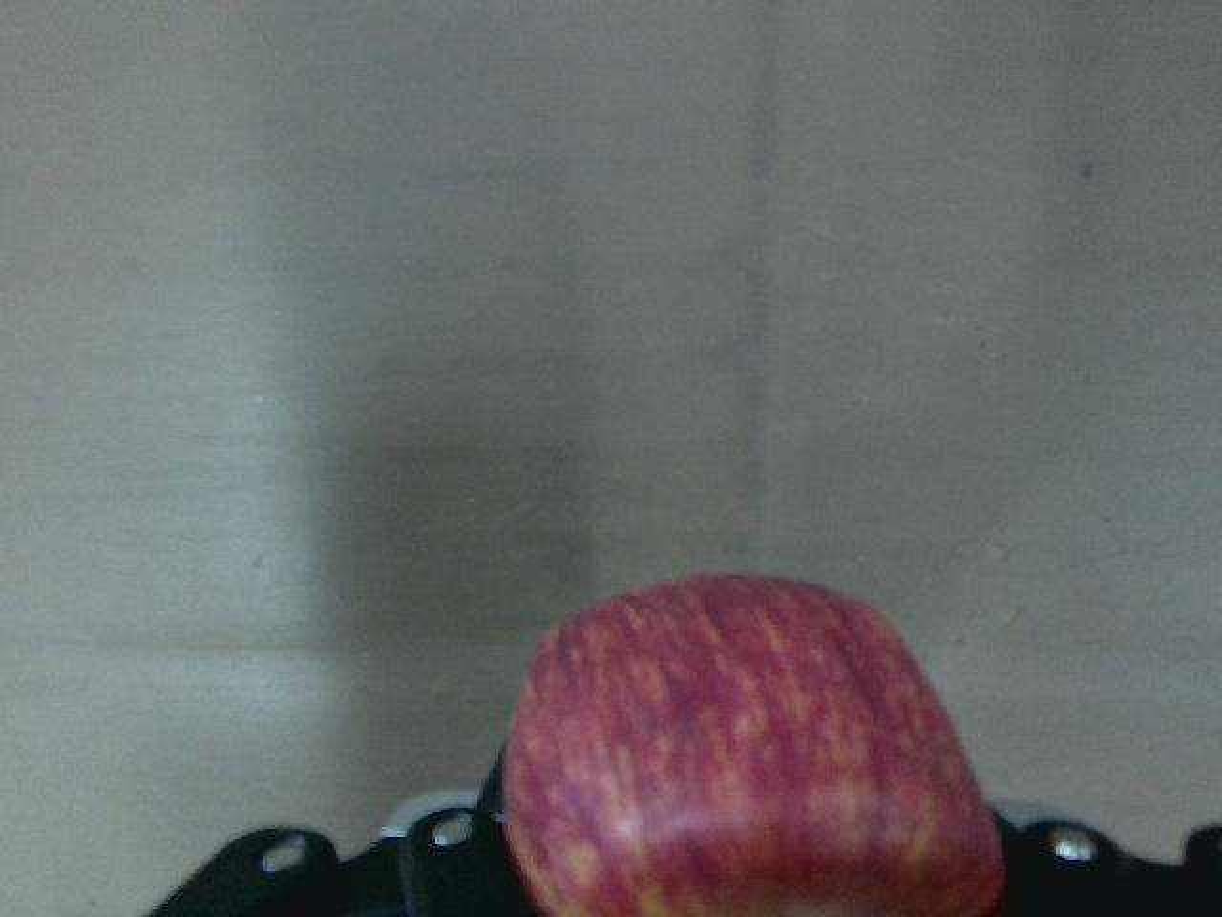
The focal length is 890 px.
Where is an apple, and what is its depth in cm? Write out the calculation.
Position in the image: (732, 746)
Edges: (506, 746), (959, 746)
Size in pixels = 959 - 506 = 453 px
Real size ~ 5.8 cm
Distance from the camera = focal length * real size / size in pixels = 890 * 5.8 / 453 = 11.4 cm
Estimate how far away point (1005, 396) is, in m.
0.183
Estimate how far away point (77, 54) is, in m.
0.176
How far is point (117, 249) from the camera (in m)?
0.185
